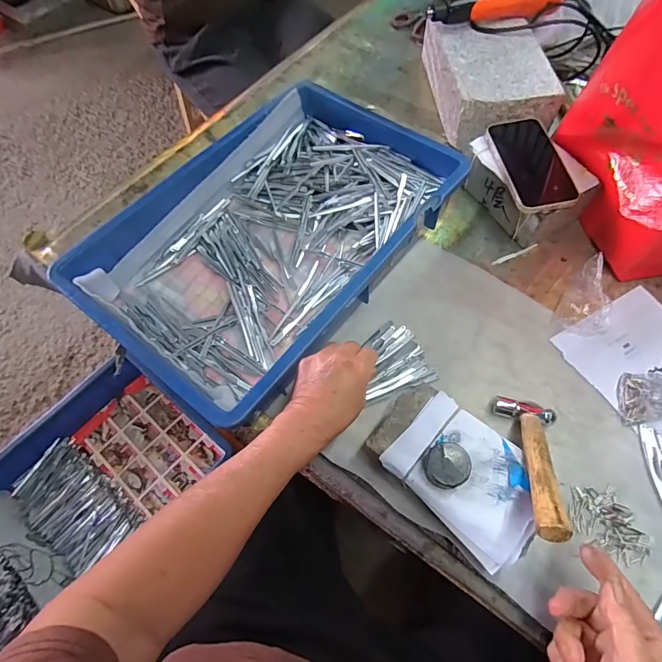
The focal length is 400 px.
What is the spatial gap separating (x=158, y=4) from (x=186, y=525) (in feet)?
3.393

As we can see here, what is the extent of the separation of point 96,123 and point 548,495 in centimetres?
168.8

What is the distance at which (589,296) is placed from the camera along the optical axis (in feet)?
1.504

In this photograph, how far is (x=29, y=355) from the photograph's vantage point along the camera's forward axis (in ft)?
3.524

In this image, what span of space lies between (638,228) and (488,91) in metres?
0.263

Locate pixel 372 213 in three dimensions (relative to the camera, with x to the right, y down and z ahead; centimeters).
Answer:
(5.5, -14.8, 51.2)

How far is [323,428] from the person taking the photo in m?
0.349

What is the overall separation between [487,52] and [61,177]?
1.291m

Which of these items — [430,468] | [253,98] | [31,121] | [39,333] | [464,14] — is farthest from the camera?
[31,121]

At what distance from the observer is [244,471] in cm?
31.8

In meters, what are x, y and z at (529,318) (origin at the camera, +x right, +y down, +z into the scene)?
(0.239, -0.014, 0.466)

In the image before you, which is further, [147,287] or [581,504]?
[147,287]

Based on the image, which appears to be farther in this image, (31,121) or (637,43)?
(31,121)

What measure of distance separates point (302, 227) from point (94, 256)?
0.243 meters

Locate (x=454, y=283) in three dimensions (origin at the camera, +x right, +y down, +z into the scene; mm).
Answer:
(157, -58, 495)

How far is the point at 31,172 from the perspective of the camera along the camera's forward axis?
52.13 inches

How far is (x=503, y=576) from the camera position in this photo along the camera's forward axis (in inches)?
13.36

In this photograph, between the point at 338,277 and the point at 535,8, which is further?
the point at 535,8

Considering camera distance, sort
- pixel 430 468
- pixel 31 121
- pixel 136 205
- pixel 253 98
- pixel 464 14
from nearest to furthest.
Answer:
1. pixel 430 468
2. pixel 136 205
3. pixel 464 14
4. pixel 253 98
5. pixel 31 121

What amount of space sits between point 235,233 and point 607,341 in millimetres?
476

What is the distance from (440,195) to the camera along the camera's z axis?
466 millimetres

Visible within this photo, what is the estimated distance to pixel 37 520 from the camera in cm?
62.2

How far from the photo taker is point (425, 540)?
1.195ft
